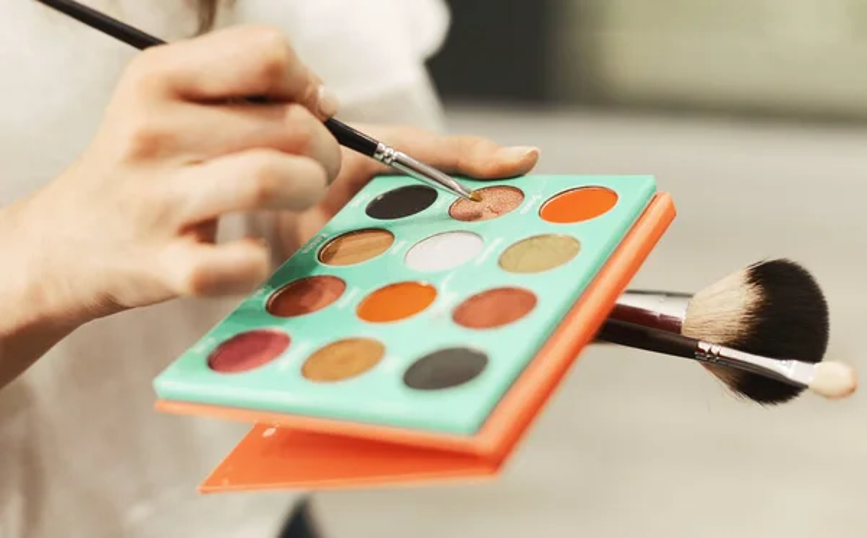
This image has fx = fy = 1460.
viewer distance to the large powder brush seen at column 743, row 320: 48.5 centimeters
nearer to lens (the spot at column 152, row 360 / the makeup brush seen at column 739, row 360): the makeup brush seen at column 739, row 360
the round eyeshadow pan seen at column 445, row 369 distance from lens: 41.7 centimeters
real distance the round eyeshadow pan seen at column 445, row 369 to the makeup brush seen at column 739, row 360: 11.0 centimeters
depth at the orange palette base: 41.8 centimeters
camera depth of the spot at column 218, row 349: 44.8 centimeters
